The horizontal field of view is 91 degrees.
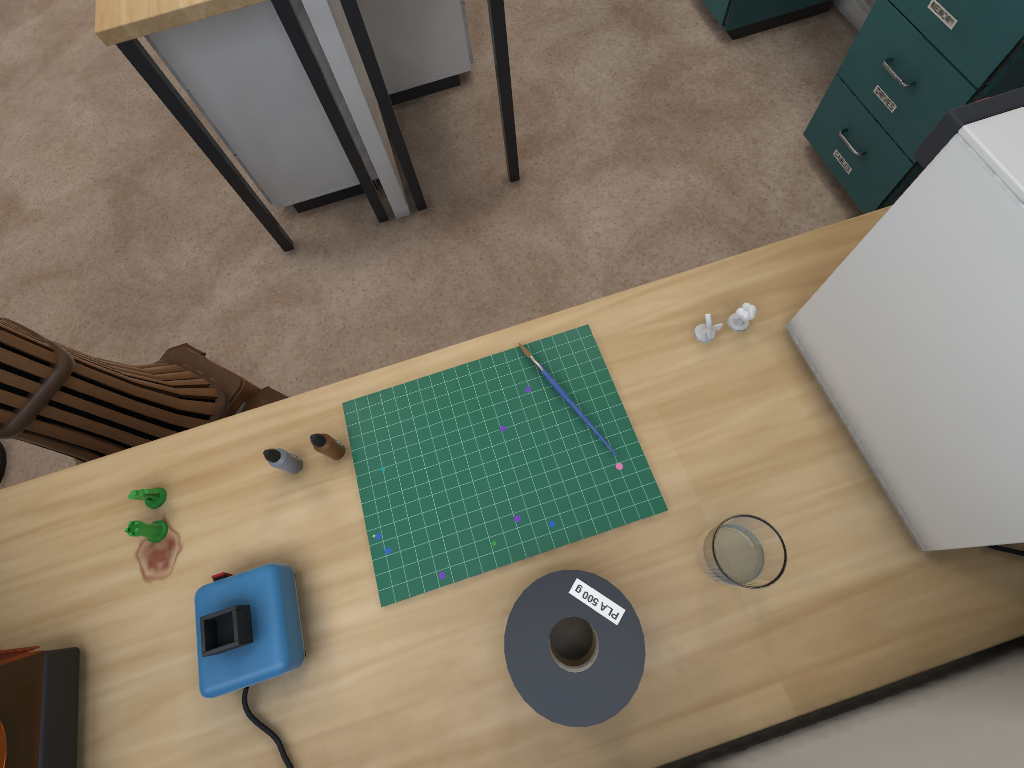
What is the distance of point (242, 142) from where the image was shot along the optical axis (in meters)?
1.702

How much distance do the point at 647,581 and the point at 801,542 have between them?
205 mm

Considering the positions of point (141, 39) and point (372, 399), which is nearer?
point (372, 399)

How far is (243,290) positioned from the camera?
1926 mm

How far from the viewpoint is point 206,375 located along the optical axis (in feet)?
5.135

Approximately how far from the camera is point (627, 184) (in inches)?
77.36

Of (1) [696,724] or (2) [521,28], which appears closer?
(1) [696,724]

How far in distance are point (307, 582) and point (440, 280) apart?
4.466 feet

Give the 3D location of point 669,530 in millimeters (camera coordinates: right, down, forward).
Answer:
(209, 194, 663)

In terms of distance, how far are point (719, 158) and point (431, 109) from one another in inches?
48.86

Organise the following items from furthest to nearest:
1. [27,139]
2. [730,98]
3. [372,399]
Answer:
[27,139], [730,98], [372,399]

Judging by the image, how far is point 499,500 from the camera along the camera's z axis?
0.693 m

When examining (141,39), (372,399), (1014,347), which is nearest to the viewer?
(1014,347)

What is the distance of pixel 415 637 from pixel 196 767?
0.973 feet

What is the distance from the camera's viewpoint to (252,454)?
75.1 centimetres

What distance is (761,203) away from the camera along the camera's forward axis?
6.166ft

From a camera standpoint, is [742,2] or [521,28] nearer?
[742,2]

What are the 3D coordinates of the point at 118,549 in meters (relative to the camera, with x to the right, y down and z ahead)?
(-0.562, 0.236, 0.714)

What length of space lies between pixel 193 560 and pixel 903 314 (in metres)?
0.941

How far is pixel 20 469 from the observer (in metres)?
1.721

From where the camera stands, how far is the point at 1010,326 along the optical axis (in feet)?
1.438

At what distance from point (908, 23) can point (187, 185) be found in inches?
103.20

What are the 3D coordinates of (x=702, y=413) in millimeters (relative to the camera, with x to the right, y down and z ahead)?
(274, 42, 718)
